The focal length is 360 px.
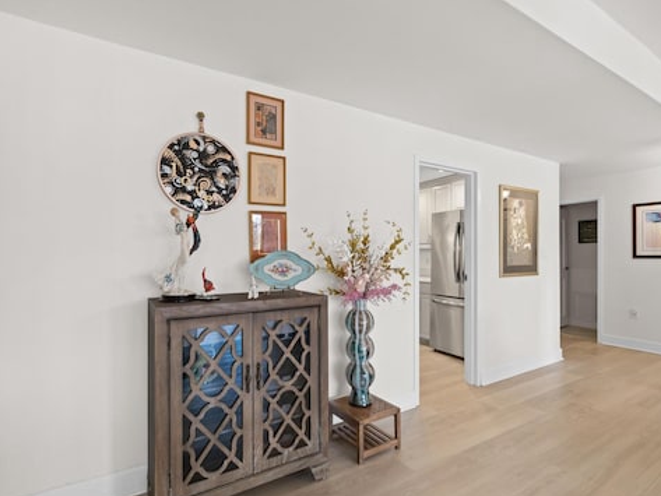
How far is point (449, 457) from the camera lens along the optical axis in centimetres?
213

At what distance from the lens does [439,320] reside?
4263 millimetres

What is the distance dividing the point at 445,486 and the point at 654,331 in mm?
4117

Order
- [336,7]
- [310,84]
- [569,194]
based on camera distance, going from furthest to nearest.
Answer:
1. [569,194]
2. [310,84]
3. [336,7]

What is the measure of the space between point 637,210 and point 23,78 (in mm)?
5869

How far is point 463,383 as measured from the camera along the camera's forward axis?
131 inches

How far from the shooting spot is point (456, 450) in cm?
221

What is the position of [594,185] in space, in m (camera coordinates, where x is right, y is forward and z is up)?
(3.56, 4.87, 0.85)

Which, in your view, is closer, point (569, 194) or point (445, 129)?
point (445, 129)

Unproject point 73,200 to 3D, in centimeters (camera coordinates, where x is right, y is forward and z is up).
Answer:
(-119, 169, 22)

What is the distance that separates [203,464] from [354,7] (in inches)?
82.2

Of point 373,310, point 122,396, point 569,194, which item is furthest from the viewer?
point 569,194

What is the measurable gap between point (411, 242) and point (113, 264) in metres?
2.01

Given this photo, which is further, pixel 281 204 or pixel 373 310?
pixel 373 310

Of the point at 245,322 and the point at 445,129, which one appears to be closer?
the point at 245,322

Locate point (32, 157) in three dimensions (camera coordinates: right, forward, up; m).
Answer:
(-1.31, 1.62, 0.40)

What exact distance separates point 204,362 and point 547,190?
12.8 feet

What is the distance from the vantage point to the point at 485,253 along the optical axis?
11.0ft

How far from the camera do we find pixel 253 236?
2129mm

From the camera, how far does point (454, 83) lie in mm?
2159

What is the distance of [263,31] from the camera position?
5.48 ft

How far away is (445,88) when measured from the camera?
2239mm

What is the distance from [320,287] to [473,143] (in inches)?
79.0
